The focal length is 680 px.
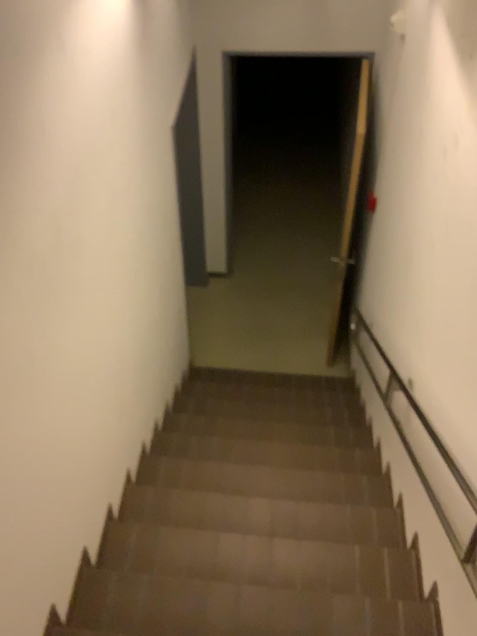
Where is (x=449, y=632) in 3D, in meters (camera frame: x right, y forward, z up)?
(0.61, 2.05, -0.91)

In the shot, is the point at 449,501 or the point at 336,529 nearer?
the point at 449,501

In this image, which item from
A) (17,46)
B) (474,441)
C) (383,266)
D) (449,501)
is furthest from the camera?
(383,266)

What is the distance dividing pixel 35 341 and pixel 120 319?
34.6 inches

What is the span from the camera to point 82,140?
2.06m

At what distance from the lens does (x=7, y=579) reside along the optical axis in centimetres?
167

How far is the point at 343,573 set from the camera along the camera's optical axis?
2.51m

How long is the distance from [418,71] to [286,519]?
6.63 feet

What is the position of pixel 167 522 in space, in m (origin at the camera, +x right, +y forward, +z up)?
(-0.29, 2.76, -0.82)

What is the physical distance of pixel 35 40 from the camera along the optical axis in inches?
63.6

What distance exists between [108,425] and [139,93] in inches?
52.8

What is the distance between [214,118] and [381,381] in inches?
88.3

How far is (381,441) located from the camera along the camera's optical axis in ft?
11.4

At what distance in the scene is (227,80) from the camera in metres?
4.69

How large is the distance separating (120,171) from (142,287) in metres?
0.63

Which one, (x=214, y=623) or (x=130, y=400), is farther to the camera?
(x=130, y=400)

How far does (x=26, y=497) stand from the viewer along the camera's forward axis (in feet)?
5.79

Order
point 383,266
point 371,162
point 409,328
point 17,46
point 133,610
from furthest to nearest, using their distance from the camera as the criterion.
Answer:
point 371,162 > point 383,266 > point 409,328 > point 133,610 > point 17,46

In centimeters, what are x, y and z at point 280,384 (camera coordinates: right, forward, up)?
(28, 455, -45)

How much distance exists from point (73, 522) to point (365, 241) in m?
2.94

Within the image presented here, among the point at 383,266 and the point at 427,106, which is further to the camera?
the point at 383,266

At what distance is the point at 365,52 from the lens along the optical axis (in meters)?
4.34

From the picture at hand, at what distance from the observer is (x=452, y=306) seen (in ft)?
7.31
